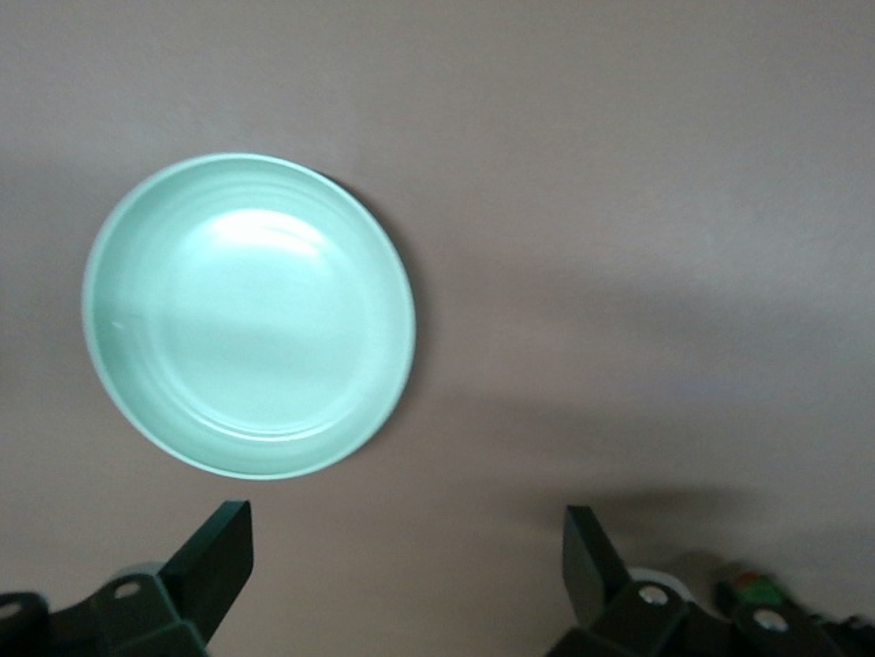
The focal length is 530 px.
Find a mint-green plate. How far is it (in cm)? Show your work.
Pixel: (248, 300)
Endpoints: (84, 316), (413, 316)
Size in pixels = 413 - 84 = 329 px
Physical size: about 19.7 cm
Depth = focal length * physical size / size in pixels = 530 * 19.7 / 329 = 31.7 cm
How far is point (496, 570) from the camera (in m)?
0.376
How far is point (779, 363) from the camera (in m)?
0.343
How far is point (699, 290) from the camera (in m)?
0.334
